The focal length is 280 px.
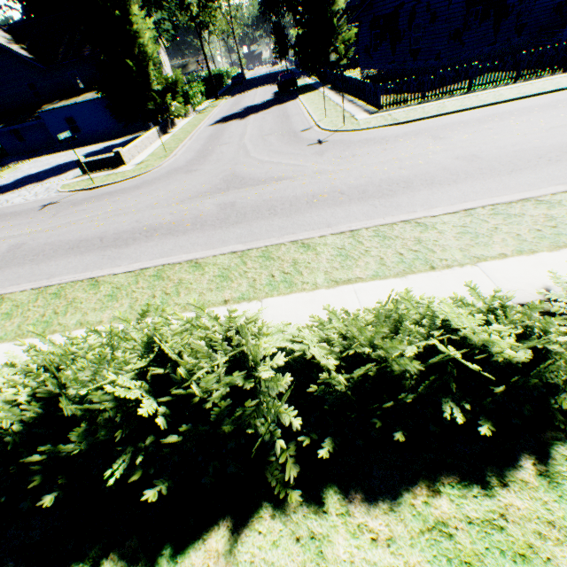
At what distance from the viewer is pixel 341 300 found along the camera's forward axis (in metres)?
5.11

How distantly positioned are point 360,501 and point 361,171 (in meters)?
9.46

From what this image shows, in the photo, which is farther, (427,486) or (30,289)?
(30,289)

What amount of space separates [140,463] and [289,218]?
6.55 meters

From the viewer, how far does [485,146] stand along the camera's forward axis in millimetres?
9539

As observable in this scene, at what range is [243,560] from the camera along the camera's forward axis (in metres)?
2.78

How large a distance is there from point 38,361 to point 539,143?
44.8 feet

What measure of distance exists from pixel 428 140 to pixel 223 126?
1675 centimetres

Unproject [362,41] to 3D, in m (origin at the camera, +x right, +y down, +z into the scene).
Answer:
(7.51, -22.94, 26.84)

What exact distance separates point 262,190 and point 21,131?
134ft

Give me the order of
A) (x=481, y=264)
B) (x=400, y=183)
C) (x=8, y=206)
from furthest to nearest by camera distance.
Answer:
(x=8, y=206) > (x=400, y=183) > (x=481, y=264)

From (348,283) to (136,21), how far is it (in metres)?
27.5

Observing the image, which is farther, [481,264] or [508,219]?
[508,219]

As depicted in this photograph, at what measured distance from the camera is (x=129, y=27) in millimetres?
20828

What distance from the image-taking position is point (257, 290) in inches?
227

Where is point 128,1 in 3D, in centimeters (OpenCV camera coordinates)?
(-1132, -2067, 2077)

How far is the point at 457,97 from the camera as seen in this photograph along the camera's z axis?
15164mm

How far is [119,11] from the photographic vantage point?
2002cm

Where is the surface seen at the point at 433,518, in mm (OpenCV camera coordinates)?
(1458, 2283, 2752)

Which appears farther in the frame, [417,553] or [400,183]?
[400,183]

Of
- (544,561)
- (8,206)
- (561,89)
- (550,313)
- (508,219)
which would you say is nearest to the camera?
(544,561)

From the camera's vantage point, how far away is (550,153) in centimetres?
826

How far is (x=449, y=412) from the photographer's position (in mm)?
2922
